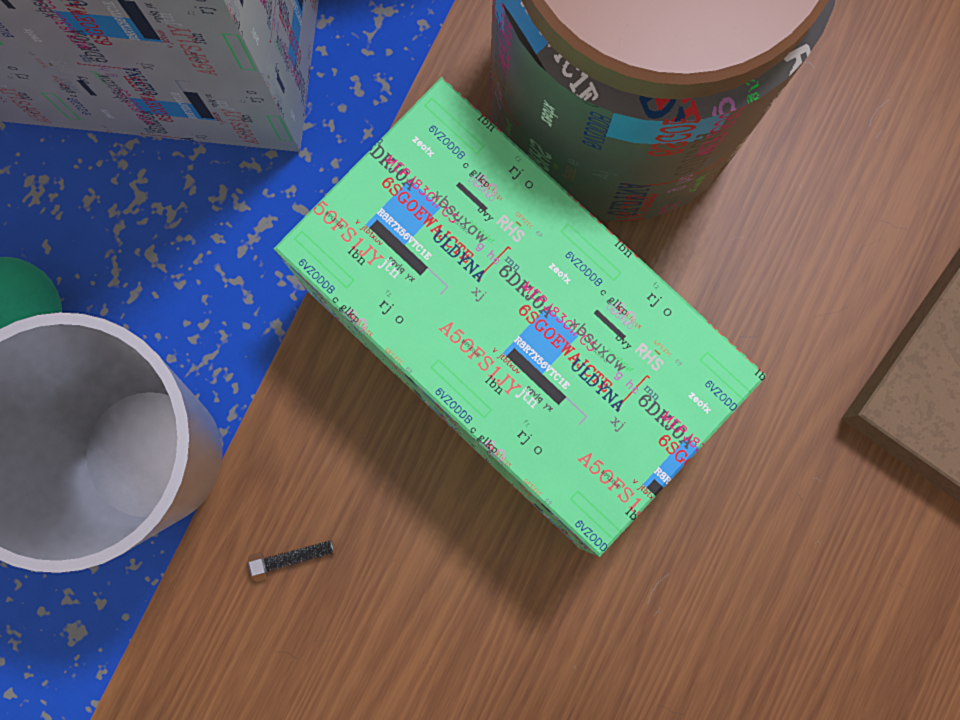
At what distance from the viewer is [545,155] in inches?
15.14

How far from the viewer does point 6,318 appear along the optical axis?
40.0 cm

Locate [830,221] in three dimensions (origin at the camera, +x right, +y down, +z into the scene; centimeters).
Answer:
(11.8, -4.7, 43.7)

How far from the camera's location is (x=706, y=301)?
43.4cm

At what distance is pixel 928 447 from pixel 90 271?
0.280m

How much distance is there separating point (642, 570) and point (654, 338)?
0.328 feet

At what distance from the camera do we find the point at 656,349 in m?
0.357

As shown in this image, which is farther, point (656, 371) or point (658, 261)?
point (658, 261)

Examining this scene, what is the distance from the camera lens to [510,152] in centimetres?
36.4

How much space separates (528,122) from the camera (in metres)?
0.370

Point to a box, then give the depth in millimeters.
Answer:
(518, 318), 358 millimeters

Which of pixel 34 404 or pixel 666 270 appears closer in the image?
pixel 34 404

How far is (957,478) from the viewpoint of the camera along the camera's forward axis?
406mm

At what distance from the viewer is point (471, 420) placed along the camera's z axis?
1.165ft

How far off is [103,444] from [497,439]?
14.6 cm

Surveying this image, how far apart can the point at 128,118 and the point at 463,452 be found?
154mm

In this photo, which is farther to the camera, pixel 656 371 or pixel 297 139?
pixel 297 139

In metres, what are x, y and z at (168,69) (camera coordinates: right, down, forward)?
(-0.088, -0.082, 0.364)
